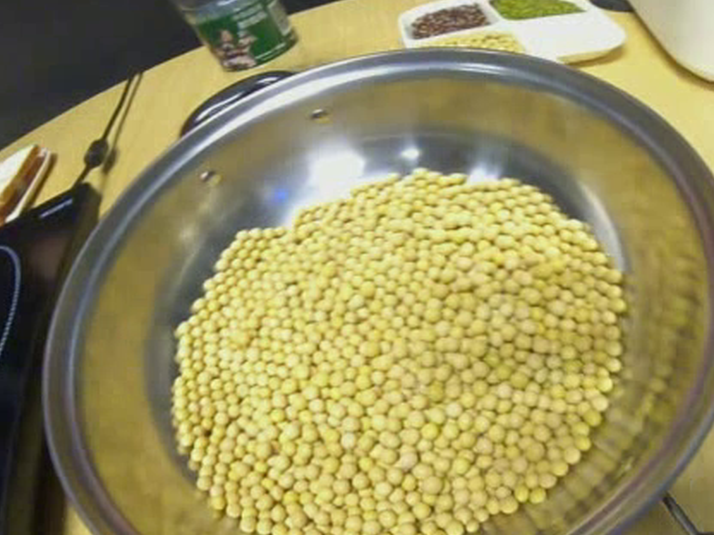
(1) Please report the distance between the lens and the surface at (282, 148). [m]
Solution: 0.249 m.
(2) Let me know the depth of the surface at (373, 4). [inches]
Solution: 20.8 in.
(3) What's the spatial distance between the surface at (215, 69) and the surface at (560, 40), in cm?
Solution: 34.0 cm.
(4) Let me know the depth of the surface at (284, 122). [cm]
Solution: 24.3 cm.
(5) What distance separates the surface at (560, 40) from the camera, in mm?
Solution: 343 mm.
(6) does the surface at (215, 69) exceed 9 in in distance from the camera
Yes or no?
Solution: Yes.
